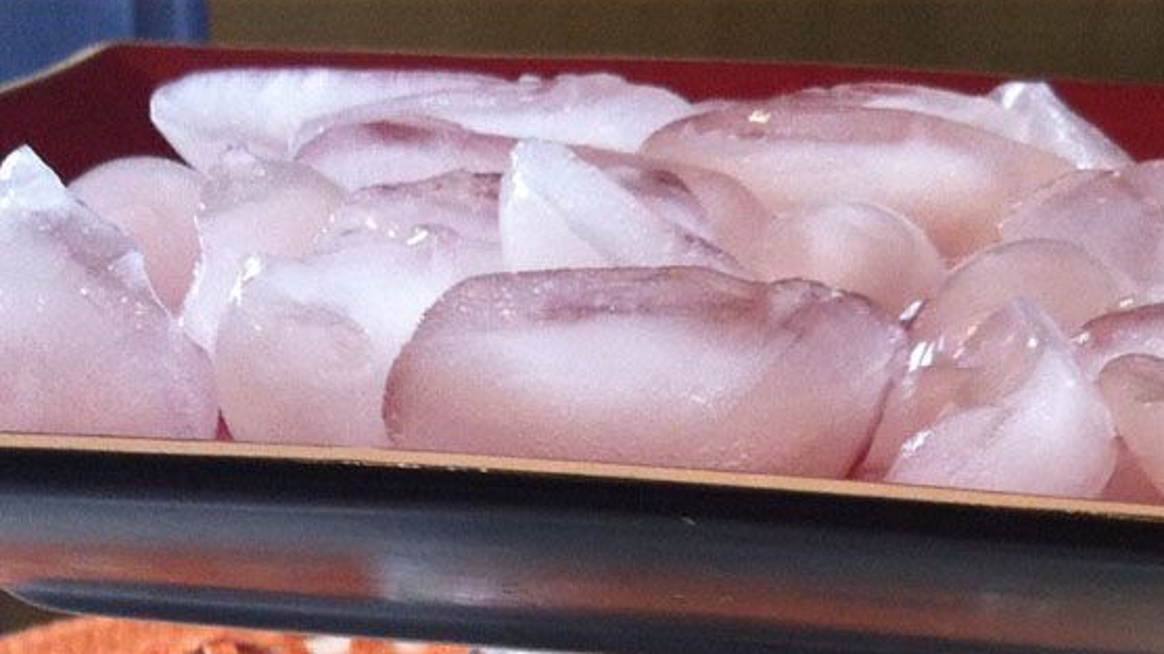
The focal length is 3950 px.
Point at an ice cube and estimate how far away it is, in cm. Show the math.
Location: (391, 95)
Endpoints: (151, 109), (684, 105)
Span in the image = √((684 − 151)² + (109 − 105)²) = 533 px
Actual span ≈ 6.5 cm
Depth = focal length × actual span / span in the image = 3950 × 6.5 / 533 = 48.2 cm
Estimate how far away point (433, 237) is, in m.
0.414
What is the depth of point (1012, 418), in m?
0.375
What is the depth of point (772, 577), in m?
0.364
